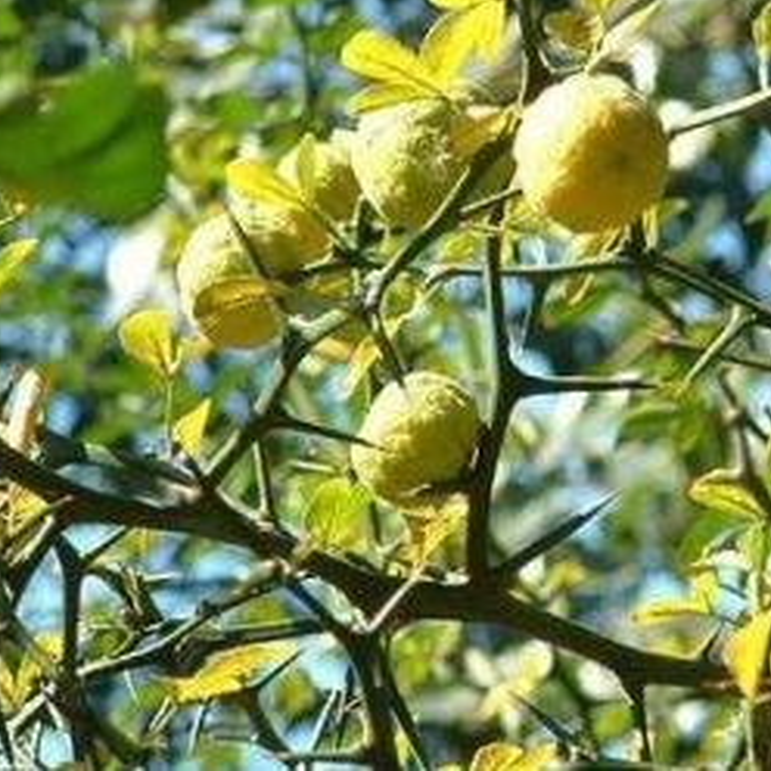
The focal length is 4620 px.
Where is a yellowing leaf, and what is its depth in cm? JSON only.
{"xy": [228, 673], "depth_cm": 126.4}
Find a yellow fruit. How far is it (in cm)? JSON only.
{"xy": [592, 153], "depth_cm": 116.0}
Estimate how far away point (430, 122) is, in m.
1.227
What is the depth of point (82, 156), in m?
0.944
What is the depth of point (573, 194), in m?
1.170
